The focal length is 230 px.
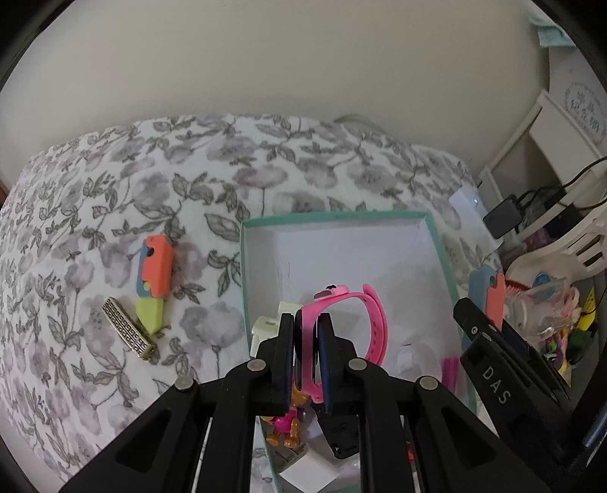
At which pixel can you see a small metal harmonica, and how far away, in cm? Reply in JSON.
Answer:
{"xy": [129, 328], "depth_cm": 18.5}

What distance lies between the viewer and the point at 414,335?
0.755 ft

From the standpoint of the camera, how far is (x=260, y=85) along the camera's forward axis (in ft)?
1.051

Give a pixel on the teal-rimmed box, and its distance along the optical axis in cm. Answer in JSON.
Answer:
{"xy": [334, 217], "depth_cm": 25.3}

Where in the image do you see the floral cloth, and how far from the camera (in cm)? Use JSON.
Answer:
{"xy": [114, 190], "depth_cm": 26.0}

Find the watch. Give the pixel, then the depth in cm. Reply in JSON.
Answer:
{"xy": [353, 315], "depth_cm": 23.3}

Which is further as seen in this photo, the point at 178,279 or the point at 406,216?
the point at 406,216

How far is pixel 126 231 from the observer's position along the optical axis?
0.782 ft

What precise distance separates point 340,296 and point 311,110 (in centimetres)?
38.9

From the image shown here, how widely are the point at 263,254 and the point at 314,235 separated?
0.202 feet

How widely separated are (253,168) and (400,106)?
0.993 ft

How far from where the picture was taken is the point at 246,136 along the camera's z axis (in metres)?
0.322

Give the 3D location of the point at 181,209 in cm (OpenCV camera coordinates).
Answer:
(-15.1, -6.4, 26.0)

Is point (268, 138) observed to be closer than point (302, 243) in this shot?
No

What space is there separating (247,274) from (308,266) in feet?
0.210

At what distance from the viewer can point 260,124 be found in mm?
338

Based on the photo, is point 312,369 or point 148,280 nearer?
point 312,369

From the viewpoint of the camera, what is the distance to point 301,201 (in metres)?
0.276

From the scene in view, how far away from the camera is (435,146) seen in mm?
403

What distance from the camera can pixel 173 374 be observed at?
18.9 centimetres

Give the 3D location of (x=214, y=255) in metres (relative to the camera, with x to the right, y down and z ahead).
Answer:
(-0.097, -0.006, 0.244)
